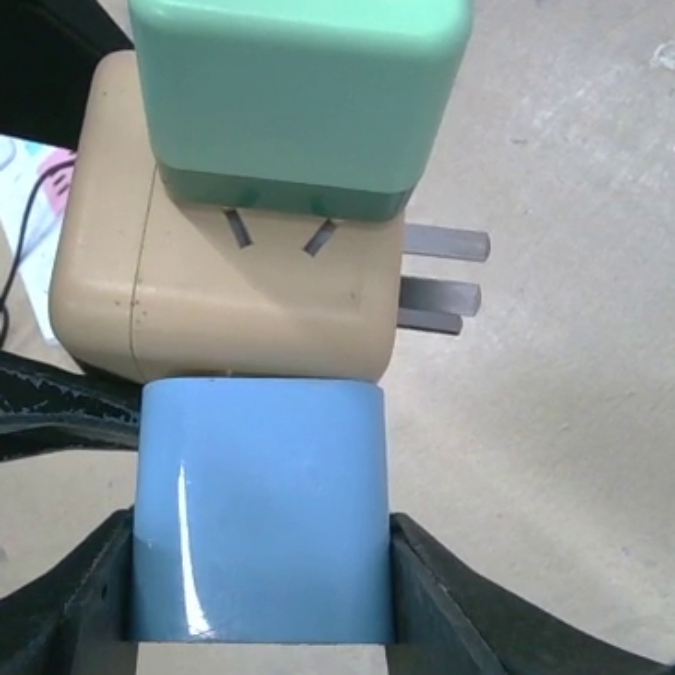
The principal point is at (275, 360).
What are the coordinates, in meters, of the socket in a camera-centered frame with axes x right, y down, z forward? (-0.009, -0.009, 0.127)
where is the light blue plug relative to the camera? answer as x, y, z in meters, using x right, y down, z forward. (-0.002, 0.021, 0.125)
